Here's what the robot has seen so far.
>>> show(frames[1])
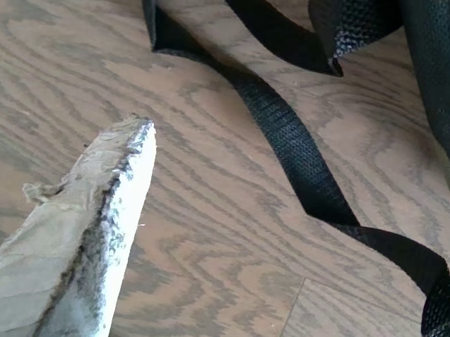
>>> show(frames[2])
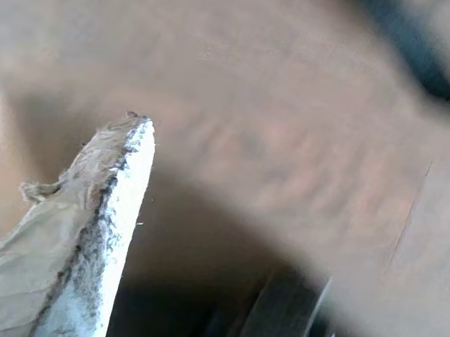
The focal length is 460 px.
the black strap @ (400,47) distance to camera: 26.4 centimetres
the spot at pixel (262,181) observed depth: 41.1 centimetres
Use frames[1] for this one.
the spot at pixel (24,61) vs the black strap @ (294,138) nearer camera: the black strap @ (294,138)
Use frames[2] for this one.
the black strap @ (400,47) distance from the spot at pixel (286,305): 25.2 centimetres
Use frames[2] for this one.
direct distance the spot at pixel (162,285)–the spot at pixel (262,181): 21.4 centimetres
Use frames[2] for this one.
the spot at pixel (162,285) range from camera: 55.0 centimetres
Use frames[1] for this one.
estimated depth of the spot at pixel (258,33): 26.4 centimetres
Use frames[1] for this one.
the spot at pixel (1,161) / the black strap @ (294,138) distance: 24.1 centimetres
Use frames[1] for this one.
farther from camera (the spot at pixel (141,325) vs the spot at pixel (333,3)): the spot at pixel (141,325)
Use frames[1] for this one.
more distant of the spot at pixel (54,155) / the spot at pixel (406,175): the spot at pixel (54,155)
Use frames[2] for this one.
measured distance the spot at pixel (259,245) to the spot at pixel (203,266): 11.6 centimetres
